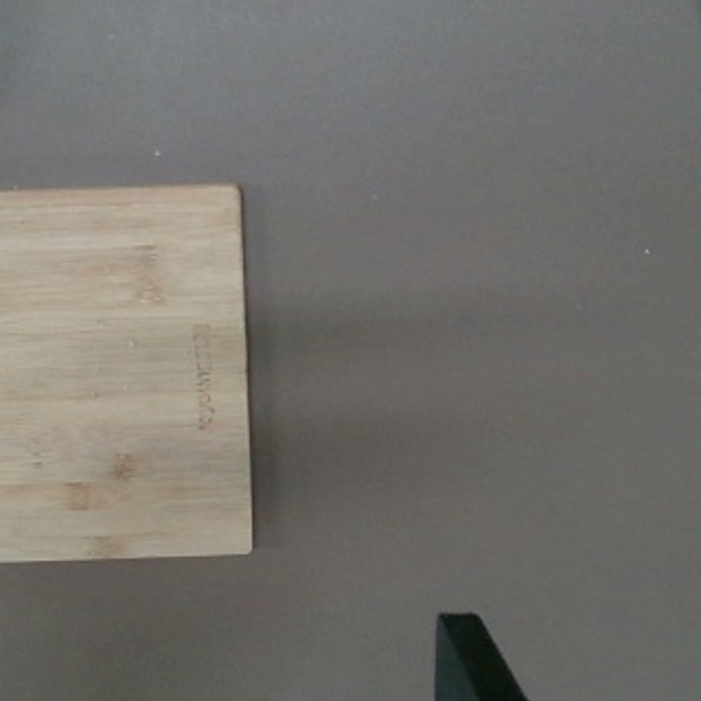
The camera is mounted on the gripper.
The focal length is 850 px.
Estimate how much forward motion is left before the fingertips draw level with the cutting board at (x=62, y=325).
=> The forward offset of the cutting board at (x=62, y=325) from the gripper's fingertips along the tool axis is 36.3 cm.
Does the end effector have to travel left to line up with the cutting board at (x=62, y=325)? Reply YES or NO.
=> YES
